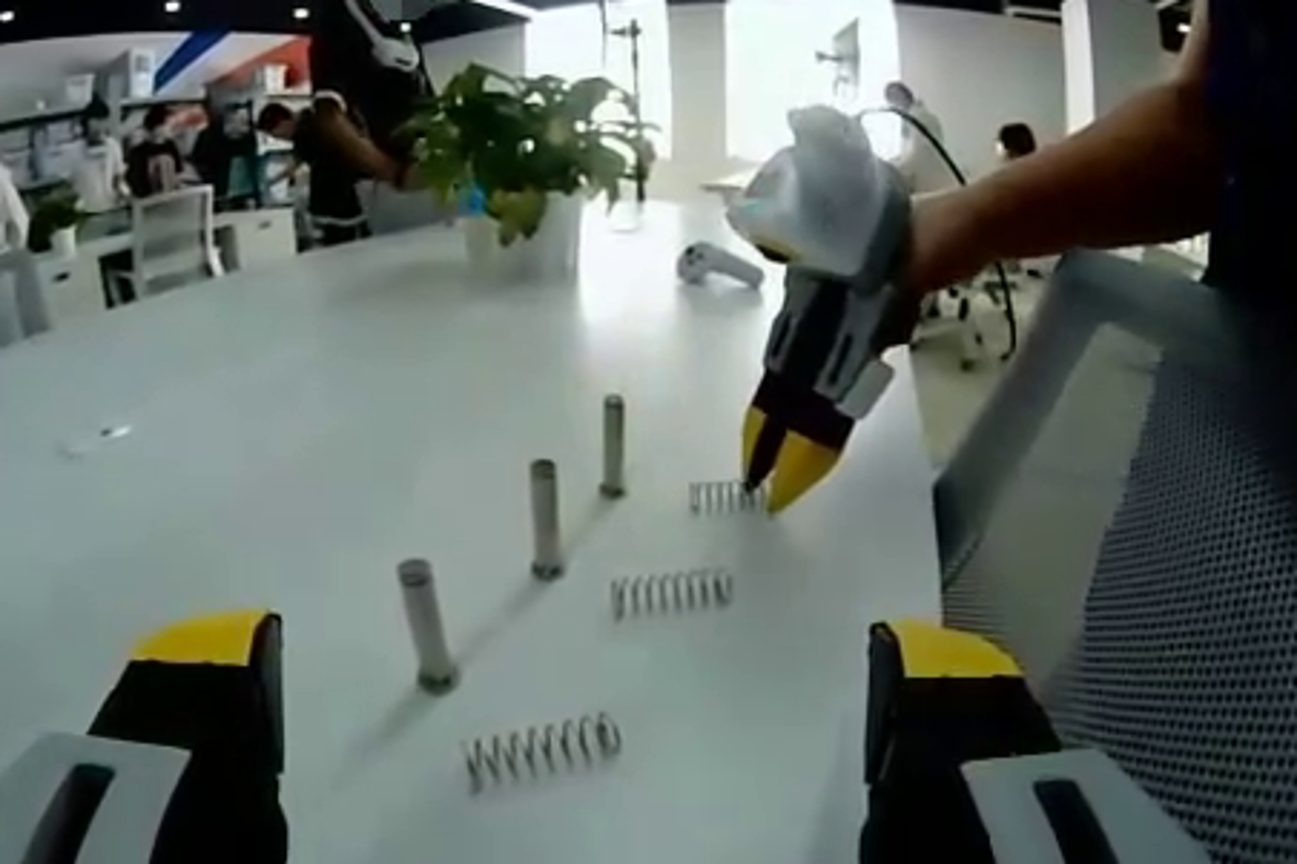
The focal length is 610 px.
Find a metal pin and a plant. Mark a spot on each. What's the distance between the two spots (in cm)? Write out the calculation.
Metal pin: at (440, 673), depth ≈ 20.2 cm
Plant: at (517, 142), depth ≈ 80.7 cm
Offset in the image plane ≈ 40.7 cm
Depth offset = 80.7 − 20.2 = 60.5 cm
Distance = √(offset in the image plane² + depth offset²) = √(40.7² + 60.5²) = 72.9 cm
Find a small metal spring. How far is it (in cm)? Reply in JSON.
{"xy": [549, 750], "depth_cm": 17.6}
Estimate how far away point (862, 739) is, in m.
0.169
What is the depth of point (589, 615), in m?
0.246
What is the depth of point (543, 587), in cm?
26.5
